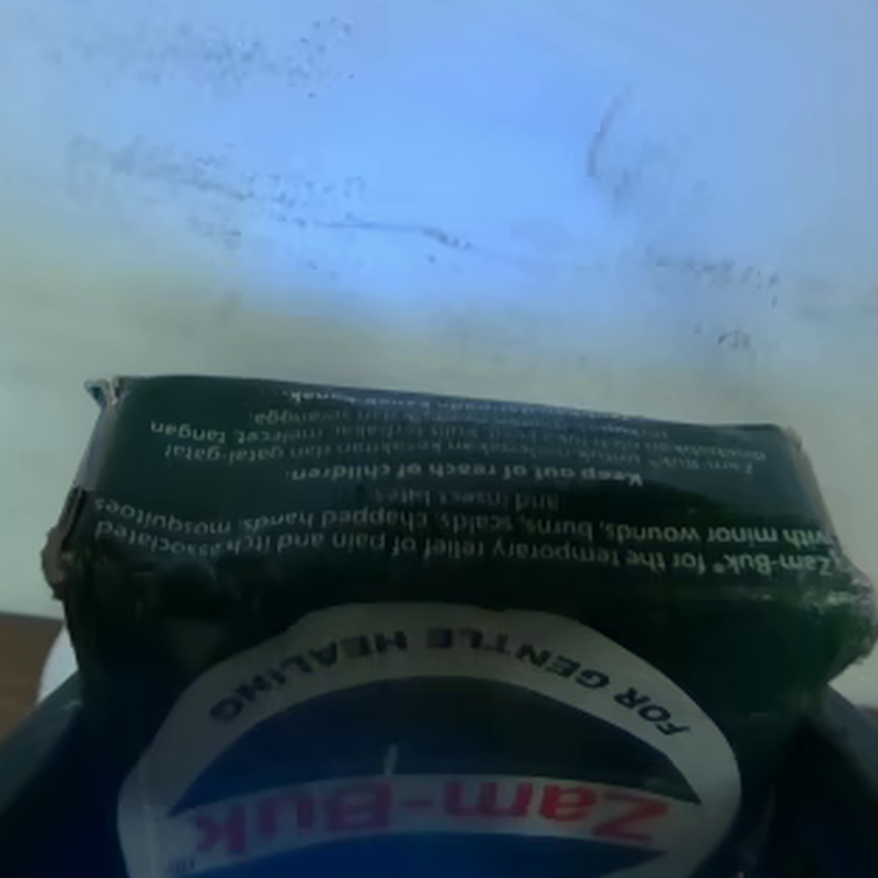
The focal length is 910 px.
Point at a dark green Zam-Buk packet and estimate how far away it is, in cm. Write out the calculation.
Pixel: (467, 624)
Edge pixels: (77, 646), (868, 646)
Size in pixels = 868 − 77 = 791 px
Actual size ≈ 6.4 cm
Depth = focal length × actual size ÷ size in pixels = 910 × 6.4 ÷ 791 = 7.4 cm
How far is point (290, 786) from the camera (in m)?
0.077
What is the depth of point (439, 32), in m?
0.158
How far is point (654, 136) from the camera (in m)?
0.172
